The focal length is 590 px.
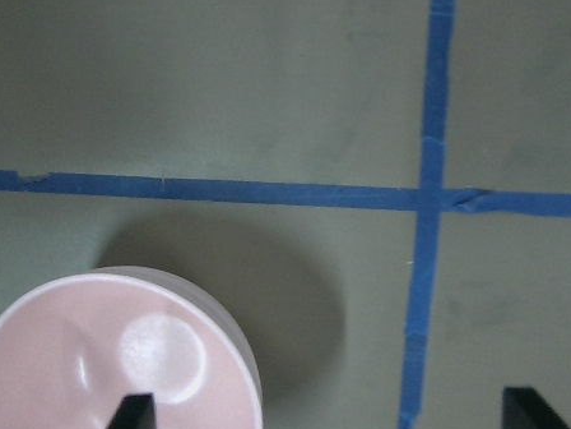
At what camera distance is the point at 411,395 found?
27.7 cm

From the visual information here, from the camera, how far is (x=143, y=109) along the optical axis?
0.26m

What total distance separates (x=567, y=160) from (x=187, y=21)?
0.17m

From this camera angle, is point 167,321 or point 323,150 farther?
point 167,321

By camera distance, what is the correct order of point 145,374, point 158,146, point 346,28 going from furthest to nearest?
point 145,374 → point 158,146 → point 346,28

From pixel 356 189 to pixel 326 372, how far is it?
0.09 meters

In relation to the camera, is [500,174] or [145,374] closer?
[500,174]

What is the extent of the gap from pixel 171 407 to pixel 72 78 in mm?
161

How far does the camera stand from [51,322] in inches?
10.33

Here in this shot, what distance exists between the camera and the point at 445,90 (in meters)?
0.24

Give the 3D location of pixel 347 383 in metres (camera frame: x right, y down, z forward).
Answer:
(0.029, 0.079, 0.279)

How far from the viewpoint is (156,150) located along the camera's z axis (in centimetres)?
26.3

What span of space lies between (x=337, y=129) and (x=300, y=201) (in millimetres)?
35

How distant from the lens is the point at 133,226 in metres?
0.27

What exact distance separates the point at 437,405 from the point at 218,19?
198mm

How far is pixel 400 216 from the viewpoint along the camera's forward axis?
257 millimetres

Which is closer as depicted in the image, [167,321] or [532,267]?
[532,267]

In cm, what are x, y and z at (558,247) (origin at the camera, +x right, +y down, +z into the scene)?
(11.6, 1.4, 25.2)

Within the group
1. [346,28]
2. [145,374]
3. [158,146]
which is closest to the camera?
[346,28]

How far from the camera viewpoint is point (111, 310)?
0.920ft

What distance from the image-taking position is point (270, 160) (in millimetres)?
258

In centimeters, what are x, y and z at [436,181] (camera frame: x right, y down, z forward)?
(6.4, -1.4, 25.1)

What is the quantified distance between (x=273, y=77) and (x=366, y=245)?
84 mm
